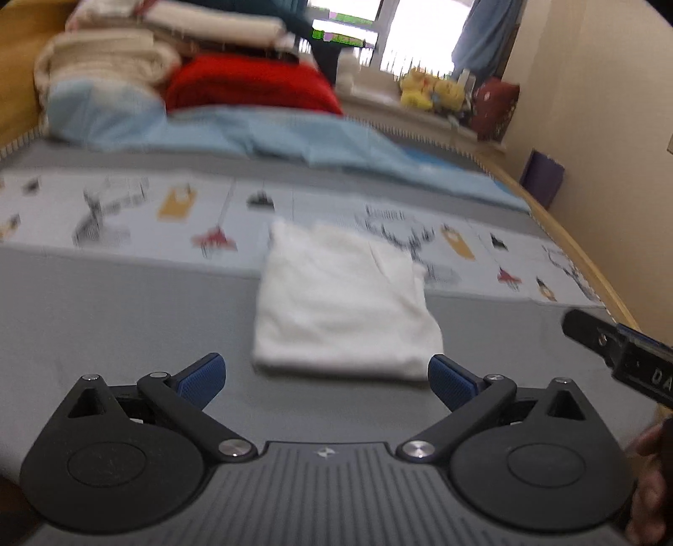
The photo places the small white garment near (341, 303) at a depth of 39.7 cm.
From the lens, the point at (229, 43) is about 74.8 cm away.
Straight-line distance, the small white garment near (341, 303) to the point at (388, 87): 189.8 cm.
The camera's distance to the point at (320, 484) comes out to 5.1 cm.
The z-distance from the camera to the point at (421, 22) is 160.4 cm.
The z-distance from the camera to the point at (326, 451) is 6.0 cm.
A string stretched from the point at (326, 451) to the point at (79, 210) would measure 68.4 cm.
